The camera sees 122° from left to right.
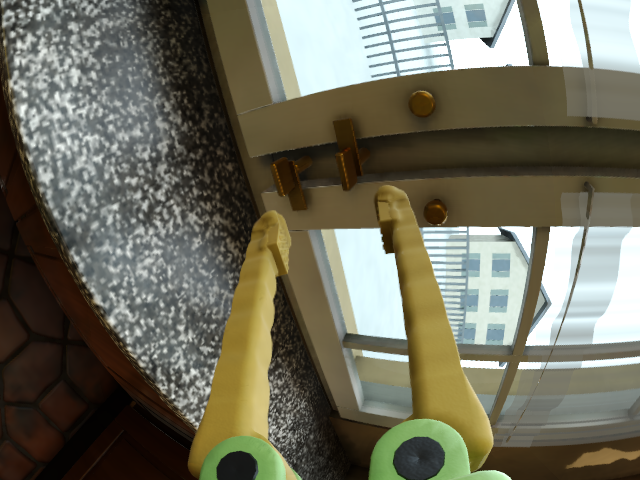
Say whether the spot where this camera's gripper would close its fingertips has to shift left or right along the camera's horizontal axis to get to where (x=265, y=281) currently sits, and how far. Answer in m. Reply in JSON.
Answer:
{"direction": "left", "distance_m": 0.029}

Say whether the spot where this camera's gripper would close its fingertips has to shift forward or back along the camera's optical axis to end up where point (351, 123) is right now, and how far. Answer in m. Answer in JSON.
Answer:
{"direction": "forward", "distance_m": 0.081}

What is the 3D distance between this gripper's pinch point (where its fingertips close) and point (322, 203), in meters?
0.152

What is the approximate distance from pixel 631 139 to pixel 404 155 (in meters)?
0.253

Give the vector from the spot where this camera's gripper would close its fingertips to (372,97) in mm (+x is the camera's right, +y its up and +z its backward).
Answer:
(40, 115, -71)

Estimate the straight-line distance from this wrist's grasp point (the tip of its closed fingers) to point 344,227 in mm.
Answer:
155

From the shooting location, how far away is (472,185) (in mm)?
245

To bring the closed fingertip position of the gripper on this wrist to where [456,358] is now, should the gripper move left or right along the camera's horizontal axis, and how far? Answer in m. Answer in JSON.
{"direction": "right", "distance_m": 0.025}

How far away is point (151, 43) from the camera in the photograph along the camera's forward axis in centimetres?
23.9

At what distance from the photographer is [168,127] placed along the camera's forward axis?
277 millimetres

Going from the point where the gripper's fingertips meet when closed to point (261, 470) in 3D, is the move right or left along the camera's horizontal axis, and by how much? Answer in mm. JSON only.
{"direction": "left", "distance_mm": 18}

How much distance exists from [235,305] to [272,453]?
62 mm

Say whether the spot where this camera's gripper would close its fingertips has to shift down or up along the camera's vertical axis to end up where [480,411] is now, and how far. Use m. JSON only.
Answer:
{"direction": "down", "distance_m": 0.046}

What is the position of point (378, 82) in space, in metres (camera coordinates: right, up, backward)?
(0.051, 0.138, -0.235)

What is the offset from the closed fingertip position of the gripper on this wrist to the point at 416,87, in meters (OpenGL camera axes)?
(0.075, 0.118, -0.051)

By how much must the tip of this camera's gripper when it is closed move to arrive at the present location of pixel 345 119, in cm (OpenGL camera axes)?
(1.6, 9.6, -8.1)

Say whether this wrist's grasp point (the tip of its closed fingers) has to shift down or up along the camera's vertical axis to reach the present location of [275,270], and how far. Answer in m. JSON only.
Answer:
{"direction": "down", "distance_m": 0.027}

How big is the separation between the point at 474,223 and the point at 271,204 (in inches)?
8.91

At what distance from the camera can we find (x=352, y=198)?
0.999 feet

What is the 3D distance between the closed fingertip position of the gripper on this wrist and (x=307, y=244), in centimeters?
18.9
